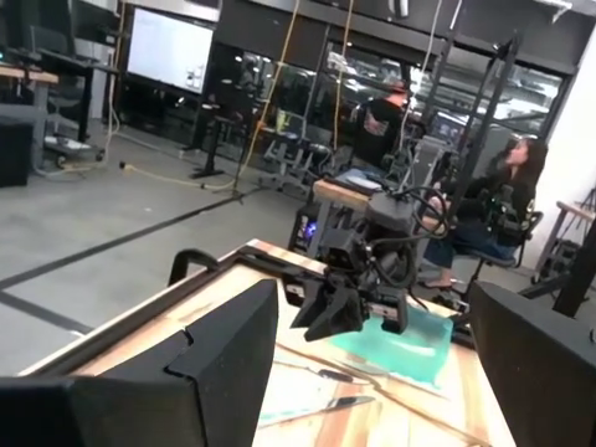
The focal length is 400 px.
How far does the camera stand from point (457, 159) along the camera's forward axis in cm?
75.5

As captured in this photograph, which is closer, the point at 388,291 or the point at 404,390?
the point at 388,291

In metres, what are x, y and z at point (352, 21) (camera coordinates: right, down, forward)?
(0.608, -2.241, 4.430)

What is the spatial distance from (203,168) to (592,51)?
452.4 cm

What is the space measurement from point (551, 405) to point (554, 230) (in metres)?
5.283

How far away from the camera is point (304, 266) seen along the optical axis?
101.6 centimetres

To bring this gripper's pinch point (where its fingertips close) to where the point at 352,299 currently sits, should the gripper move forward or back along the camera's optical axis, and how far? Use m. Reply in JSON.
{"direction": "forward", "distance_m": 0.366}

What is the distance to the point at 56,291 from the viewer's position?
198.1 centimetres

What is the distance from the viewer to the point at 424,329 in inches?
30.60

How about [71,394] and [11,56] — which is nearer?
[71,394]

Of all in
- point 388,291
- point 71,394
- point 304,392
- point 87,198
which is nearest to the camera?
point 71,394

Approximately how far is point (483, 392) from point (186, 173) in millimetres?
4006

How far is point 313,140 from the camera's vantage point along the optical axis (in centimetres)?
411.5

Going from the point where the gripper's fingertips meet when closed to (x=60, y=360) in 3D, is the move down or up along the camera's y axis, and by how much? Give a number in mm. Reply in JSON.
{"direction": "down", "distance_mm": 153}

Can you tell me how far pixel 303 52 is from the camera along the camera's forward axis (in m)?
4.527

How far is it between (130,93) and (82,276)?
11.152ft

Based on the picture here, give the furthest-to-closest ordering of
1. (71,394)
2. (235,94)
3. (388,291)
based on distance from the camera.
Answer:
1. (235,94)
2. (388,291)
3. (71,394)

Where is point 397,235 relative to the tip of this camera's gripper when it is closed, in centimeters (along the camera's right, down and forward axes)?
(11.4, -0.4, 42.1)

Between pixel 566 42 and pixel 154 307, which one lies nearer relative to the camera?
pixel 154 307

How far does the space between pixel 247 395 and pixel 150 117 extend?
5.320 metres

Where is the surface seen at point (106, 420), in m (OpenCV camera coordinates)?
(-0.019, 0.020, 0.041)

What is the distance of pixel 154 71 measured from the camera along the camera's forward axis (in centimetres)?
478.2

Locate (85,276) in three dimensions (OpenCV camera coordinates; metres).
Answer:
(-1.079, 0.271, 2.153)

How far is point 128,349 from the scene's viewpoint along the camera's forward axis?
597 millimetres

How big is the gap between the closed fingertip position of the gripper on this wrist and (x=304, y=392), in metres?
0.547

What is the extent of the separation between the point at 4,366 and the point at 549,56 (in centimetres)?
536.8

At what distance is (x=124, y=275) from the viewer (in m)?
2.260
